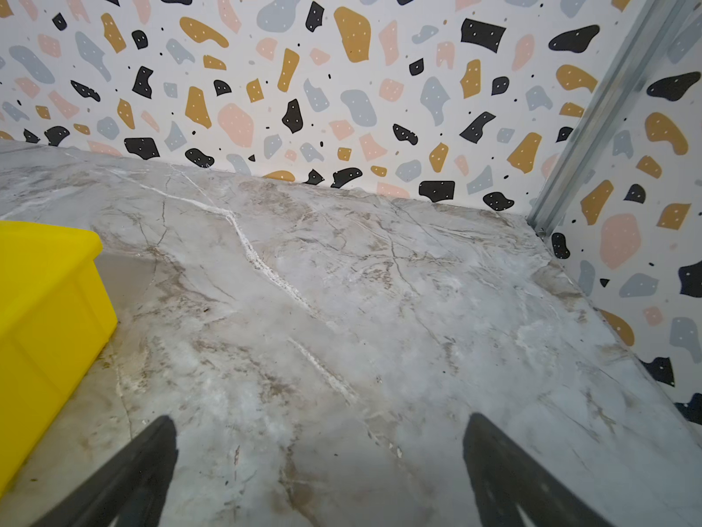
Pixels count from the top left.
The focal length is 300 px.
viewer distance to pixel <470, 180>: 18.9 inches
3D distance between pixel <474, 164> and pixel <549, 142>: 3.9 inches
pixel <483, 157> distance to camera: 18.1 inches
pixel <494, 353> range from camera: 10.2 inches
pixel <586, 404> depth estimate: 9.3 inches
pixel <474, 164> distance from lens: 18.4 inches
pixel <444, 234> depth estimate: 15.5 inches
pixel <549, 142> distance from viewpoint: 17.6 inches
